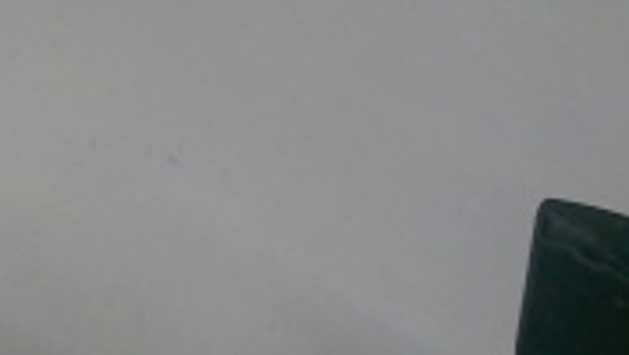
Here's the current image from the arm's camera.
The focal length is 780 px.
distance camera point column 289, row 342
6.4 inches.
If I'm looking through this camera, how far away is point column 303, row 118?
8.3 inches.
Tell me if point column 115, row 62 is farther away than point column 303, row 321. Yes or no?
Yes.
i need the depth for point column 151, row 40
8.4 inches.
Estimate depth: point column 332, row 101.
8.6 inches.
